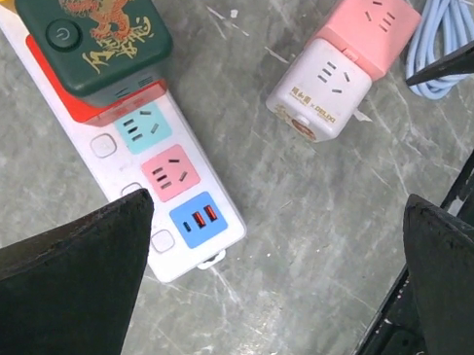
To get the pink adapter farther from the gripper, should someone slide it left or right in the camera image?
right
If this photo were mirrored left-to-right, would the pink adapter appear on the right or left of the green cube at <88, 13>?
left
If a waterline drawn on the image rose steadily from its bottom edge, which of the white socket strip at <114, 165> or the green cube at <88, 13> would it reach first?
the white socket strip
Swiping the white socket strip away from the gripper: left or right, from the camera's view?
left
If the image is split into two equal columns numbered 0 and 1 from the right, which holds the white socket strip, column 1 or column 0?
column 1
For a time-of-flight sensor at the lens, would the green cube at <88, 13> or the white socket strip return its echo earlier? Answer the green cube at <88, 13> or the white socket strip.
the green cube
